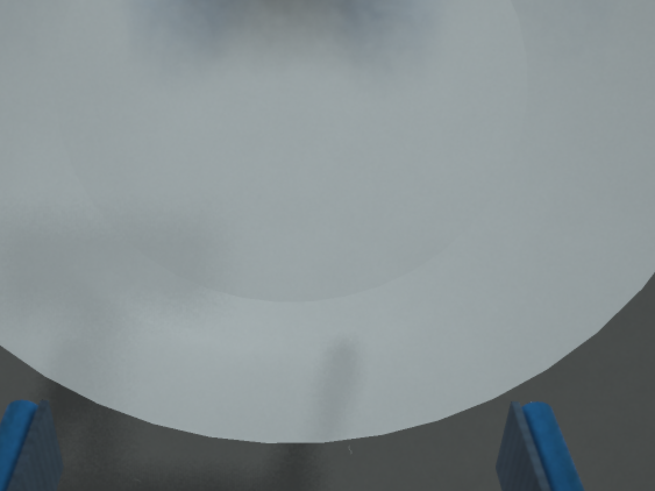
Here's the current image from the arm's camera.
Can you tell how far the plate at [291, 165] is from the camera? Give it in inches. Answer: 10 inches
Which one is more distant from the lens: the surface at [625, 50] or the surface at [552, 305]? Answer: the surface at [552, 305]
Which is nearer to the camera, would you say: the surface at [511, 369] or the surface at [595, 441]? Answer: the surface at [511, 369]
How far is the surface at [462, 170] from me, looking through this camera? Give it in inches. Answer: 10 inches
Give the 3D distance separating the plate at [291, 165] and the surface at [511, 369]. Give it in inches. Answer: 4 inches
how far away is the surface at [474, 12] from the camera in this shot
Give it in inches. Answer: 9 inches
Give me the direct distance from the surface at [552, 305] to the surface at [625, 50]. Give it in inches. Answer: 4 inches
At what distance from the camera does the surface at [130, 98] appear? Give it in inches. Answer: 9 inches
